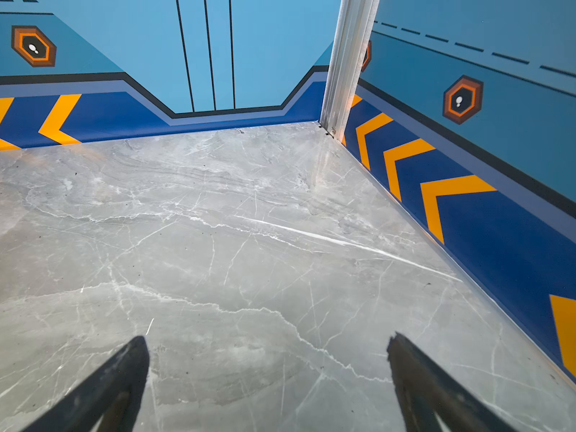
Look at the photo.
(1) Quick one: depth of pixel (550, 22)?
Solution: The camera is 0.215 m from pixel (550, 22).
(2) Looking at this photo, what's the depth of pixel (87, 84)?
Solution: It's roughly 0.330 m from the lens.
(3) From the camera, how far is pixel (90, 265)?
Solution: 0.207 m from the camera.
